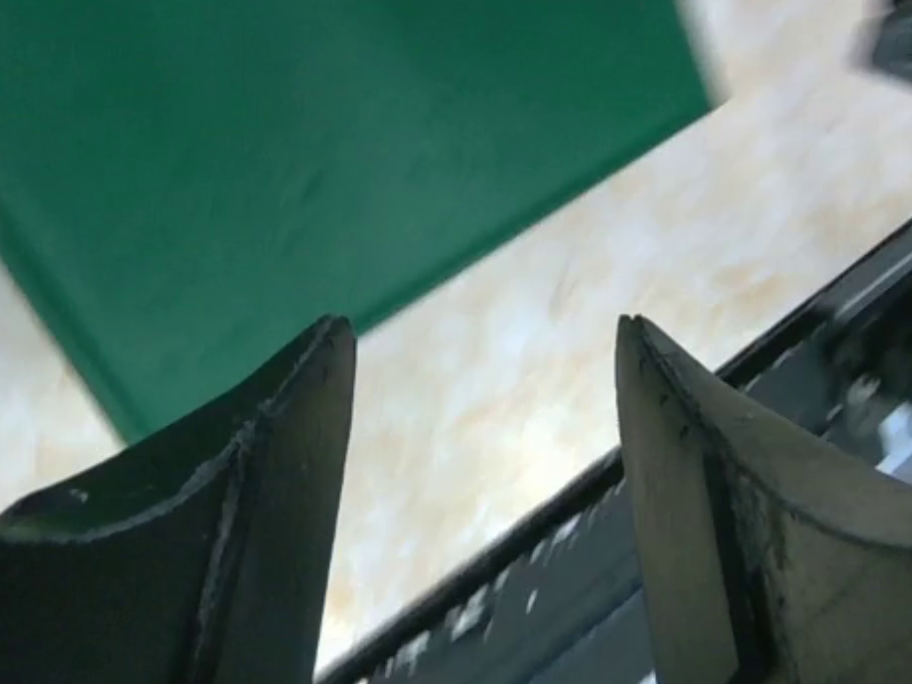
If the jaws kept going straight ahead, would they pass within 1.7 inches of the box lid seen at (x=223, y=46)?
no
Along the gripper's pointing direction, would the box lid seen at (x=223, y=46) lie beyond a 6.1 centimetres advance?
yes
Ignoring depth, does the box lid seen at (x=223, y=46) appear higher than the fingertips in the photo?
yes
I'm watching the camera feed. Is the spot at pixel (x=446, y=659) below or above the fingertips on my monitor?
below
